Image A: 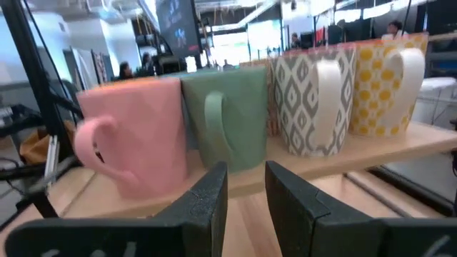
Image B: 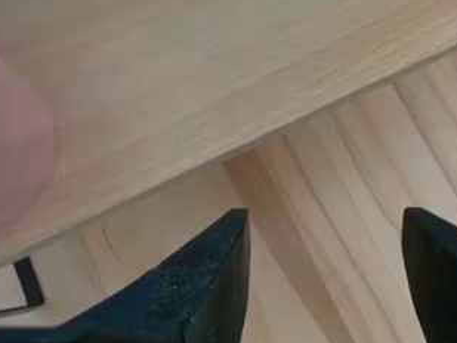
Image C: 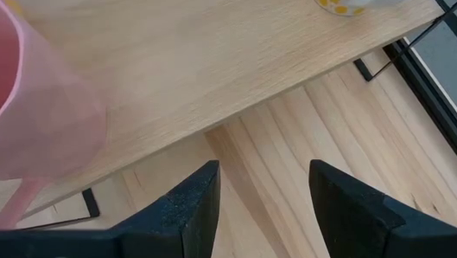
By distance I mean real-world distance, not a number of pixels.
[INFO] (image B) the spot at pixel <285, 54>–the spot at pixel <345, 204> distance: 15.7cm
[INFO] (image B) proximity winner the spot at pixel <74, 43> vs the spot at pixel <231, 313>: the spot at pixel <231, 313>
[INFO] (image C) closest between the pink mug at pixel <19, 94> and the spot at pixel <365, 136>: the pink mug at pixel <19, 94>
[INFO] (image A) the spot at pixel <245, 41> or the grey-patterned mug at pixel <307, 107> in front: the grey-patterned mug at pixel <307, 107>
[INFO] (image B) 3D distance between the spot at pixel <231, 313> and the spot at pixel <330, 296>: 26.6cm
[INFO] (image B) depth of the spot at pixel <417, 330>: 32.3cm
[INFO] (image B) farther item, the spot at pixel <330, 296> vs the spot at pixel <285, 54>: the spot at pixel <330, 296>
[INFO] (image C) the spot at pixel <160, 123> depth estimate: 22.1cm
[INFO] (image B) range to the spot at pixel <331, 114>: 36.4cm
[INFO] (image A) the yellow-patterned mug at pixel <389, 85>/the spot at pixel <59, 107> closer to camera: the yellow-patterned mug at pixel <389, 85>
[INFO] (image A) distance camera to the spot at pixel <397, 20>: 436.2cm
